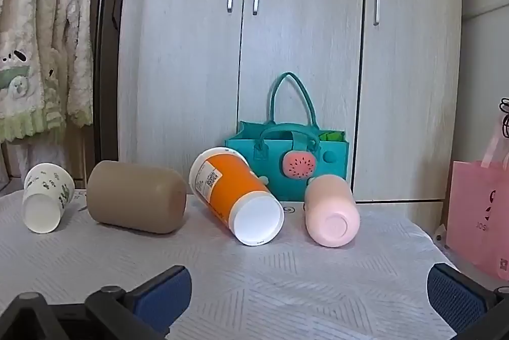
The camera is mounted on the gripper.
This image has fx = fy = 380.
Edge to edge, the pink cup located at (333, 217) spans 6 cm.
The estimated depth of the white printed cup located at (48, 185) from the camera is 38 cm.
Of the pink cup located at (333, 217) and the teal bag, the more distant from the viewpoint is the teal bag.
